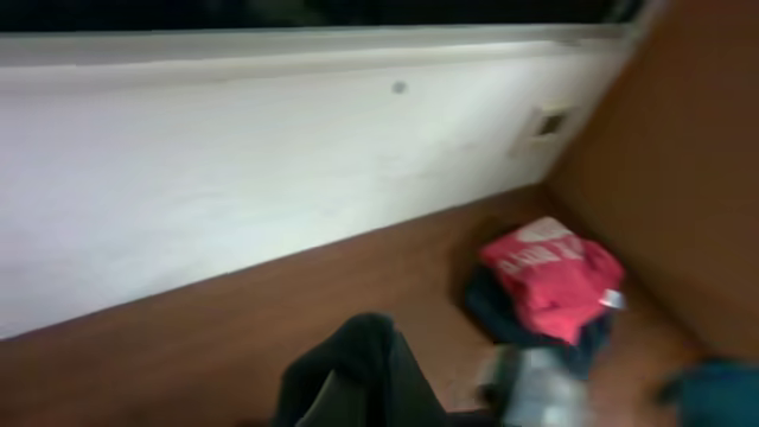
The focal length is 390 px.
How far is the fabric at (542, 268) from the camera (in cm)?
65.0
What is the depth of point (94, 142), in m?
0.382
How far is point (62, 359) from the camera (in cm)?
51.6
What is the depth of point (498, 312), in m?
0.673
